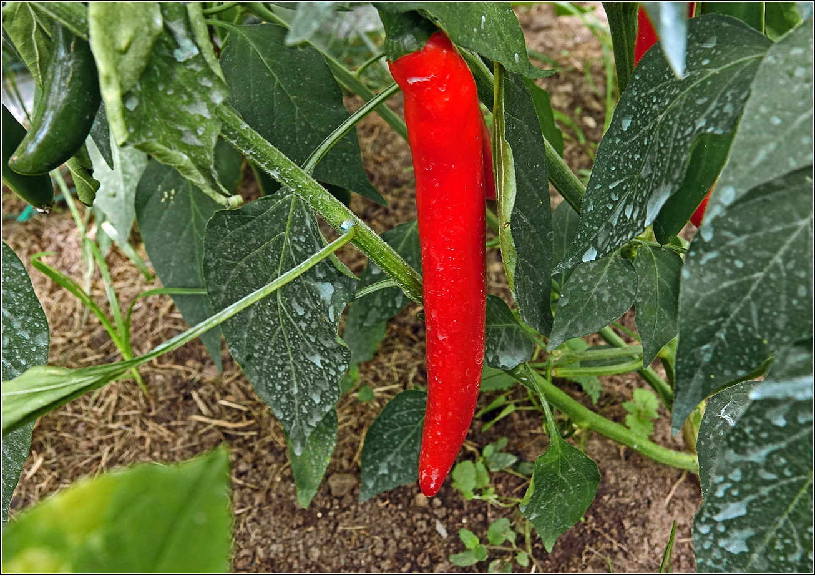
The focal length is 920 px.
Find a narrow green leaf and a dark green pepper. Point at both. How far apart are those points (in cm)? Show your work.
Narrow green leaf: pixel (287, 317), depth ≈ 36.7 cm
Dark green pepper: pixel (61, 106), depth ≈ 28.4 cm
Difference in the image plane ≈ 9.0 cm
Depth difference = 36.7 − 28.4 = 8.3 cm
Straight-line distance = √(difference in the image plane² + depth difference²) = √(9.0² + 8.3²) = 12.2 cm
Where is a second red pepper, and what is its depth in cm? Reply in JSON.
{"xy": [448, 241], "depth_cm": 34.1}
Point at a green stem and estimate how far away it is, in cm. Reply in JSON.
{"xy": [317, 200], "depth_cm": 34.0}
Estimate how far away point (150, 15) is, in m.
0.263
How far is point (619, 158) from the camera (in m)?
0.300
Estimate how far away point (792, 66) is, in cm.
25.0
